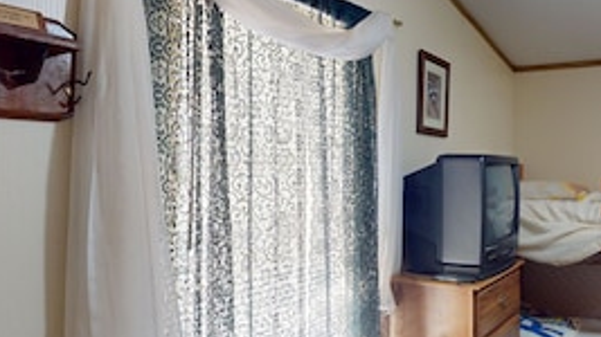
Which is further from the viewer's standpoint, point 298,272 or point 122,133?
point 298,272

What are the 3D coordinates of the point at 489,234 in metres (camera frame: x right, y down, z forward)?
(0.75, 0.26, 2.08)

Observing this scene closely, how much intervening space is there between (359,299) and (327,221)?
1.04ft

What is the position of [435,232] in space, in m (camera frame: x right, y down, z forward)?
(0.54, 0.25, 2.14)

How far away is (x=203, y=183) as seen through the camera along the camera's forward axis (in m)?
1.54

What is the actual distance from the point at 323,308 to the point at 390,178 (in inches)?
21.7

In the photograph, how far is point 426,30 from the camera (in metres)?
2.72

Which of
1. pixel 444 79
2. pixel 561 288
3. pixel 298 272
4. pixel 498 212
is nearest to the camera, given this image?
pixel 298 272

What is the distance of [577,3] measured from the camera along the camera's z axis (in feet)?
9.45

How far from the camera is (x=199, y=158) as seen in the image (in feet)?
5.08

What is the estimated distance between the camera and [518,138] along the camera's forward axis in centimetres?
381

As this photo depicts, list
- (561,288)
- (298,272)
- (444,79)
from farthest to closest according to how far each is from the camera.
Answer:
(561,288), (444,79), (298,272)

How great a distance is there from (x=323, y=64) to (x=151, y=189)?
2.79 feet

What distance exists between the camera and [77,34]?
4.56 ft

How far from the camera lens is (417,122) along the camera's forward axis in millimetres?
2569

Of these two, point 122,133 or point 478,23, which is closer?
point 122,133

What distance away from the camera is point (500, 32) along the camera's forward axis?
334 cm

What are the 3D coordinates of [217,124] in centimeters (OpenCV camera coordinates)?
(-19, -10, 158)

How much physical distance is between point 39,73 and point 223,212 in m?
0.49

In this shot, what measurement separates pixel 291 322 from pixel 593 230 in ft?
5.09

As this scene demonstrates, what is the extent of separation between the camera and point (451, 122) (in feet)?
9.57

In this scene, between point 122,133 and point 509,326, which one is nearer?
point 122,133

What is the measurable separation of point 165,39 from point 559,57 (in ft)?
9.49
